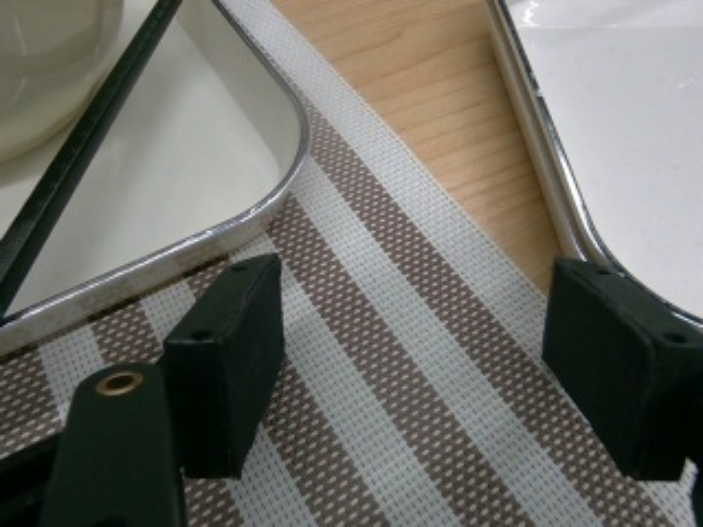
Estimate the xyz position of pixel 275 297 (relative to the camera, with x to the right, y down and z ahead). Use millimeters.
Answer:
(-14, 6, 90)

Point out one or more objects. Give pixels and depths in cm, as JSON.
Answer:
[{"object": "striped placemat", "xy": [398, 286], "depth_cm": 11.6}, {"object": "larger square tray", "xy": [673, 132], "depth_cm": 13.9}, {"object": "small tray", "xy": [176, 165], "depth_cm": 13.3}]

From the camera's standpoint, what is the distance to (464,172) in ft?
0.45

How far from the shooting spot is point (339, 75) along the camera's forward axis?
15.7cm

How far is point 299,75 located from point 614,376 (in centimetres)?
12.9

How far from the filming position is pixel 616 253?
116 millimetres

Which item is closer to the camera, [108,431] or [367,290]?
[108,431]

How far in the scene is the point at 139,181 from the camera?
13.0cm

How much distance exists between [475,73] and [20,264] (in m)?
0.14

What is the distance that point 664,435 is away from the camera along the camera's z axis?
65 millimetres

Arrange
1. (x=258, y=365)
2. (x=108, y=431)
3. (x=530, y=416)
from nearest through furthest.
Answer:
(x=108, y=431) < (x=258, y=365) < (x=530, y=416)

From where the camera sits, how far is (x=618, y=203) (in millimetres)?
124

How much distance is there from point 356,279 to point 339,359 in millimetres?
21

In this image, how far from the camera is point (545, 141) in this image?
0.11 metres

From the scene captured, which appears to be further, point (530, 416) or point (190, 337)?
point (530, 416)

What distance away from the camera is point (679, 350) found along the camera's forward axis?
6.1cm

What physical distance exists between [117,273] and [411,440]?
69 mm

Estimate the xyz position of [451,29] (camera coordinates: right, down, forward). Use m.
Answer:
(0.036, -0.085, 0.172)
